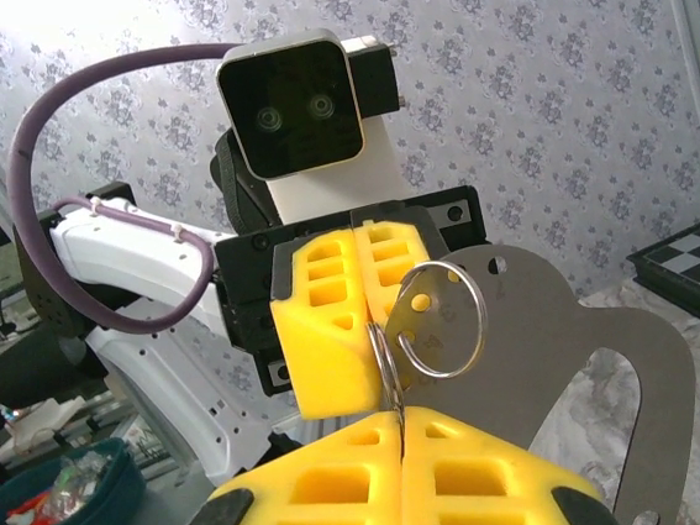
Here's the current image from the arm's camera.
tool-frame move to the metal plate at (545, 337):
right 31 mm, up 11 mm, forward 17 mm
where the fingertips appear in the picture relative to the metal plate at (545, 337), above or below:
below
